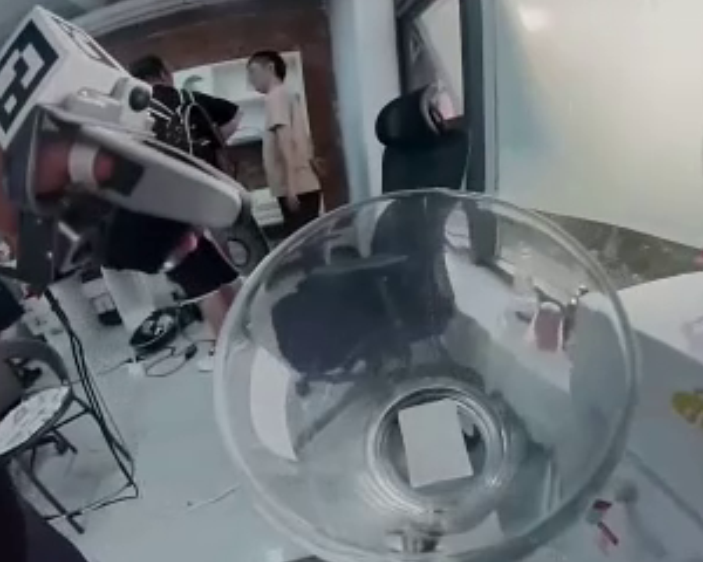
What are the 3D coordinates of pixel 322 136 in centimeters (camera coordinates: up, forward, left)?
(129.9, 325.7, 28.8)

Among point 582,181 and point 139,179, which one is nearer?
point 139,179

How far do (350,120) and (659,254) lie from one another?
2.510 m

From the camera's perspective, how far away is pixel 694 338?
0.173 m

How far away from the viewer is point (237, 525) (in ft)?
3.331

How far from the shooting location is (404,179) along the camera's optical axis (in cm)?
123.8

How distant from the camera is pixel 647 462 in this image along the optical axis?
18.9cm

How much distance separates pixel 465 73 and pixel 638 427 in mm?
1628

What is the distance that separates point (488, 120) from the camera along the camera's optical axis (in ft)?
4.856

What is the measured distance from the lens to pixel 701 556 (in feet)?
0.441

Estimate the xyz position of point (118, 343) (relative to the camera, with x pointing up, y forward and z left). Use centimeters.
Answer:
(-41.8, 270.2, 189.1)

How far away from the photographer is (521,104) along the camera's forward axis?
4.174ft

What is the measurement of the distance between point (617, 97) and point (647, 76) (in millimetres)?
122

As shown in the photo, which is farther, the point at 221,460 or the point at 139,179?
the point at 221,460

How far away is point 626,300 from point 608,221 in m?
0.894

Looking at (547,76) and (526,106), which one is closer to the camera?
(547,76)

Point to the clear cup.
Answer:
(422,385)

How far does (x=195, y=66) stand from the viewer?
283.8 cm
